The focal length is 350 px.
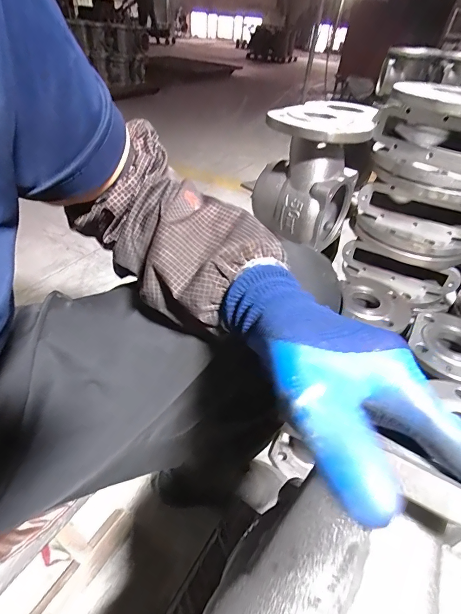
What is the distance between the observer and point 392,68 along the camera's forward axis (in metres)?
1.490

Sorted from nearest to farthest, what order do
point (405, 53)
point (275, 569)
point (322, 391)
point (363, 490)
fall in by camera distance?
point (363, 490) < point (322, 391) < point (275, 569) < point (405, 53)

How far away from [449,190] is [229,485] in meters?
0.571

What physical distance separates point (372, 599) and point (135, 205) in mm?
298

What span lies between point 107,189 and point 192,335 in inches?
5.31

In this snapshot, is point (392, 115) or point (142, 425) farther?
point (392, 115)

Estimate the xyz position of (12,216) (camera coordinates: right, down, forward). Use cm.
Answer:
(-13.7, -5.7, 22.1)

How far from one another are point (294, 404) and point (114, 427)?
0.196 meters

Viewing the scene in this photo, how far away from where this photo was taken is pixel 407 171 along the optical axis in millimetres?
576

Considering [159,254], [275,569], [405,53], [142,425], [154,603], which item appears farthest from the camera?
[405,53]

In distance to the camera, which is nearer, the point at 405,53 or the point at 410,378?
the point at 410,378

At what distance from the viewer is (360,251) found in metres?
0.736

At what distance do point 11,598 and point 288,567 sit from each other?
520 millimetres

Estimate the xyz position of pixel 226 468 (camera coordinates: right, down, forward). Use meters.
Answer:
(-0.006, 0.237, 0.518)

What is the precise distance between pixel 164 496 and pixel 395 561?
0.466m

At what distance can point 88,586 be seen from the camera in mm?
517

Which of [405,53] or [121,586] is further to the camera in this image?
[405,53]

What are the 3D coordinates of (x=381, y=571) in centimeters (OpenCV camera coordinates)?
(7.6, 13.4, 17.9)

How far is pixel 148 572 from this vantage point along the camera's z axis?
1.773ft

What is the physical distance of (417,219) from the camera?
648mm

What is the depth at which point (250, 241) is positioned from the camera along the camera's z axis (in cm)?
23.9

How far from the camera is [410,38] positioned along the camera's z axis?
6.681ft

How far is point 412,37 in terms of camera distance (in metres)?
2.016
